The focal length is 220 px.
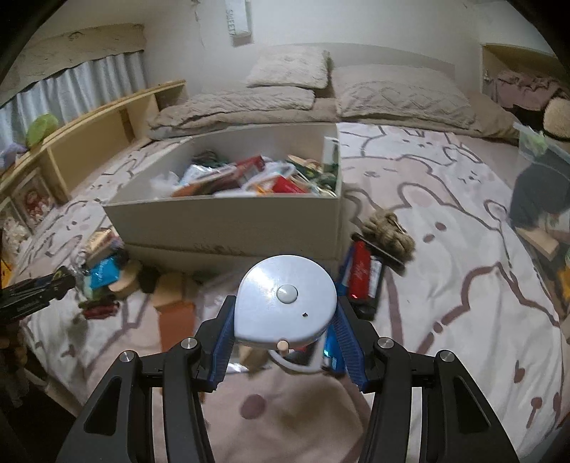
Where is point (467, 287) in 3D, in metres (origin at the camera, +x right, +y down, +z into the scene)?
(0.220, 0.051, 0.198)

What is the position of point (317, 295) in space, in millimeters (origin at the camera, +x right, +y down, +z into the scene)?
(15, 25, 106)

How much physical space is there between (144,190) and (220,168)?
0.458 feet

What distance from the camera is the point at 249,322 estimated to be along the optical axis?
0.318ft

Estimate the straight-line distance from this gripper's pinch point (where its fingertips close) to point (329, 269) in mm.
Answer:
95

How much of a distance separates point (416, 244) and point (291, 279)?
0.764ft

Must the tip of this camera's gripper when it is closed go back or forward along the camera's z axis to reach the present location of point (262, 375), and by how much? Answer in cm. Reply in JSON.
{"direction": "forward", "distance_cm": 4.1}

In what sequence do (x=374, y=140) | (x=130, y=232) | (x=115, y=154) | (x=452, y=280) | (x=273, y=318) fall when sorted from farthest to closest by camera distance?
(x=115, y=154) > (x=374, y=140) > (x=130, y=232) > (x=452, y=280) > (x=273, y=318)

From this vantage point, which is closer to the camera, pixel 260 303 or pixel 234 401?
pixel 260 303

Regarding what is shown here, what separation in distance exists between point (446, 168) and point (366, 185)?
0.867 ft

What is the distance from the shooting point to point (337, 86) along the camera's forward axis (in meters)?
0.833

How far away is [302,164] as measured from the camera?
36.5 cm

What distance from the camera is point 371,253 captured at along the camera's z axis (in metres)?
0.261

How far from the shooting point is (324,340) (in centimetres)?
19.1

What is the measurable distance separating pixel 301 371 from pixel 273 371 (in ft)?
0.082

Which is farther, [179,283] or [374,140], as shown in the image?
[374,140]

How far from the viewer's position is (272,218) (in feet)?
0.606

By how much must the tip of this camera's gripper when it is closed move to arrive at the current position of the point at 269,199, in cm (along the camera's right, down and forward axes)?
(-1.5, -7.3, 4.3)

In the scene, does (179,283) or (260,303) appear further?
(179,283)

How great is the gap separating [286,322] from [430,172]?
1.665ft

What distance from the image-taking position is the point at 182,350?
0.218 feet

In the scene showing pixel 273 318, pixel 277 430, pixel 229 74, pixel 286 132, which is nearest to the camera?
pixel 273 318

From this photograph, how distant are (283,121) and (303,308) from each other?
882 mm

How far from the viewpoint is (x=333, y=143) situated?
1.061ft

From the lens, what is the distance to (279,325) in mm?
96

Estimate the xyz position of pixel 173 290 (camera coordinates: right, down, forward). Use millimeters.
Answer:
(-144, 58, 250)

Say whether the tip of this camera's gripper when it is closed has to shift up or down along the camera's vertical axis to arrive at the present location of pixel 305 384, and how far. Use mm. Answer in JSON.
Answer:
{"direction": "down", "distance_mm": 83}
